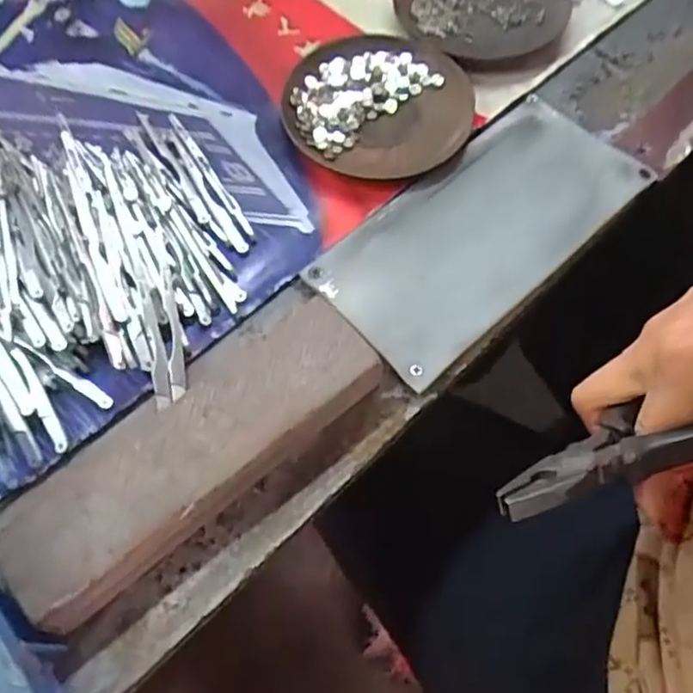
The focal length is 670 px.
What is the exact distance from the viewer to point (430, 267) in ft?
1.216

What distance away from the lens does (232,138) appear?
0.423 meters

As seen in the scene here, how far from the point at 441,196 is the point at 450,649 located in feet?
0.932

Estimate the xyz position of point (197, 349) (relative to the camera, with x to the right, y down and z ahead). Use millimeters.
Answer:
(-78, 2, 350)

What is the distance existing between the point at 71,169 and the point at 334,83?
0.168 meters

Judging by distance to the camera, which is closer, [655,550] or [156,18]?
[655,550]

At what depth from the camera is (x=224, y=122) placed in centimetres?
42.9

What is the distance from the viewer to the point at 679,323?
0.987ft

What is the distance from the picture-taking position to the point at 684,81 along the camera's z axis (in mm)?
433

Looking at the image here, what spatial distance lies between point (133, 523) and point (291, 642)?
625 mm

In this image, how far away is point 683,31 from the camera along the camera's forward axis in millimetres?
457

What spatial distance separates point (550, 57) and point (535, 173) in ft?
0.313

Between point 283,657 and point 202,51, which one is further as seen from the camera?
point 283,657

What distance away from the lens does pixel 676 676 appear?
0.351 m

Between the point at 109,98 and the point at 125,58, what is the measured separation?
0.043 m

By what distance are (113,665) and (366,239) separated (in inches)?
9.48

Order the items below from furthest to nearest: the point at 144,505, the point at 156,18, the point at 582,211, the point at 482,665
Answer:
1. the point at 156,18
2. the point at 482,665
3. the point at 582,211
4. the point at 144,505

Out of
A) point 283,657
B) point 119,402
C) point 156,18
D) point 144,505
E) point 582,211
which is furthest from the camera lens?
point 283,657

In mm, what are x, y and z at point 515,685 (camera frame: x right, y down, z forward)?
(104, 210, 416)

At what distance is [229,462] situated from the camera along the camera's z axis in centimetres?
29.6

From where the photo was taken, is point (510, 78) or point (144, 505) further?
point (510, 78)

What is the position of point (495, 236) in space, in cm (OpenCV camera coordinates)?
(8.3, -6.2, 37.6)

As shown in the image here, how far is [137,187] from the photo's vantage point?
14.90 inches
